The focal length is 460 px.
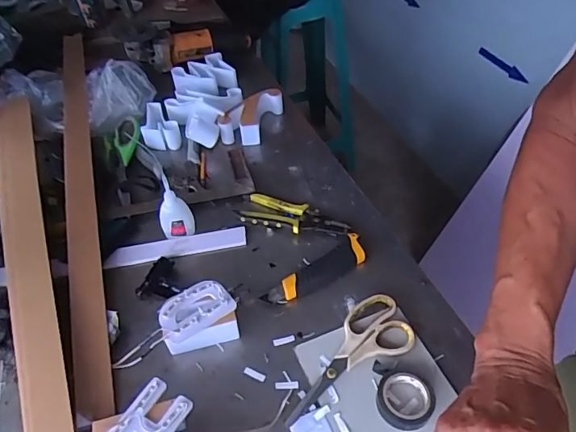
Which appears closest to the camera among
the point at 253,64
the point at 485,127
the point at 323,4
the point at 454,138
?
the point at 253,64

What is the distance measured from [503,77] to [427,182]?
48.0cm

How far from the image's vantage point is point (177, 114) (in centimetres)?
82.2

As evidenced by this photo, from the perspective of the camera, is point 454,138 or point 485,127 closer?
point 485,127

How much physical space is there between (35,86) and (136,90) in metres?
0.175

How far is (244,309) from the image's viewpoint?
1.885 feet

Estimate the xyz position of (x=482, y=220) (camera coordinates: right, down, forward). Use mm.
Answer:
(585, 13, 1374)

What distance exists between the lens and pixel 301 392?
0.500 m

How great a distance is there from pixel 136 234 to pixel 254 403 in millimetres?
310

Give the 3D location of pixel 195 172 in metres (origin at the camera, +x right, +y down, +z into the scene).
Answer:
(-0.149, -0.070, 0.734)

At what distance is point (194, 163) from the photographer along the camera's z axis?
745 mm

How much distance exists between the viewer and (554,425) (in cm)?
28.9

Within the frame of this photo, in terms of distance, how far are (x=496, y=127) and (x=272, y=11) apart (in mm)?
838

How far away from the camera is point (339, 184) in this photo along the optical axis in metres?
0.711

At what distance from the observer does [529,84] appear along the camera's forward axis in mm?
1405

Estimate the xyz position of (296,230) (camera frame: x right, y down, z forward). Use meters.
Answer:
(0.012, 0.020, 0.646)

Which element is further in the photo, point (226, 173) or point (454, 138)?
point (454, 138)

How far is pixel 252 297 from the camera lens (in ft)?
1.908

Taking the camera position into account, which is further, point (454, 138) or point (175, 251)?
point (454, 138)

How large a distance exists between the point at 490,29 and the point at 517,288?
139.1 cm

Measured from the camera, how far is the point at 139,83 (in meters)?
0.833

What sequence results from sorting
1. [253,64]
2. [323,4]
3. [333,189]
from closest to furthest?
[333,189] < [253,64] < [323,4]

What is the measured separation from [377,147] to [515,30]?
2.001ft
